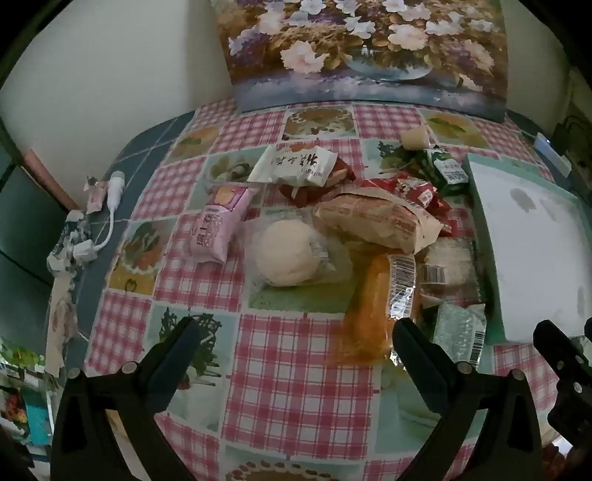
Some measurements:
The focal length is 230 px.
As far as I can tell, the spot at pixel <204, 313> is 8 inches from the camera.
Between the spot at pixel <365, 360> and the spot at pixel <116, 215>, the one lying at greater depth is the spot at pixel <116, 215>.
The z-distance from the camera to the spot at pixel <297, 437> is 5 inches.
